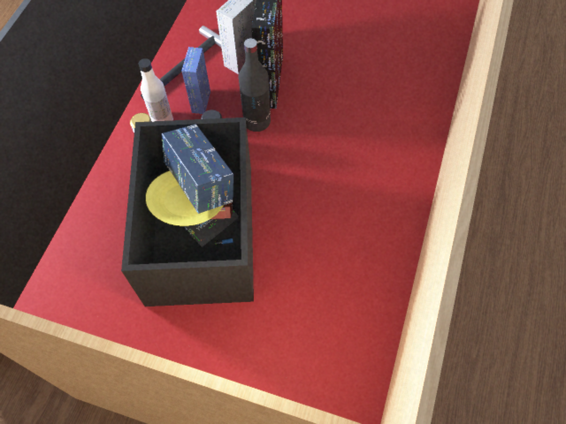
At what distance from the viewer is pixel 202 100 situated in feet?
5.355

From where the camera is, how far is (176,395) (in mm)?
1088

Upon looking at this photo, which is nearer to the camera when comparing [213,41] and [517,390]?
[213,41]

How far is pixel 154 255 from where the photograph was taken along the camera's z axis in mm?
1464

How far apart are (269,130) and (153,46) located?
114.3 centimetres

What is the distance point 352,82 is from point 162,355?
0.933m

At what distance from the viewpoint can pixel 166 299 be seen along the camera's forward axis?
1364mm

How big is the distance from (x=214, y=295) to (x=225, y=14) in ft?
2.451

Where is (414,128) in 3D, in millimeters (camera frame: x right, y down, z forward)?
(366, -233, 1641)

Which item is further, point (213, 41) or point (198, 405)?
point (213, 41)

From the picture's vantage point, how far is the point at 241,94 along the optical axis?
152.7 centimetres

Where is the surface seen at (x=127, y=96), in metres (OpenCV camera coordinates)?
(-0.641, -0.477, 2.436)

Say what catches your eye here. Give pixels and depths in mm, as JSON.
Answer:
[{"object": "box", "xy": [197, 168], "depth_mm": 1275}]

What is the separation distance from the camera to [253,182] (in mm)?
1565

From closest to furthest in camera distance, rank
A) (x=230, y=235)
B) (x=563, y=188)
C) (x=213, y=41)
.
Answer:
(x=230, y=235)
(x=213, y=41)
(x=563, y=188)

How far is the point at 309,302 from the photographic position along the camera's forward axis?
4.604ft

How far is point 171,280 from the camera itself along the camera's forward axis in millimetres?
1267

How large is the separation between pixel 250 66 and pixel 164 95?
0.875 ft
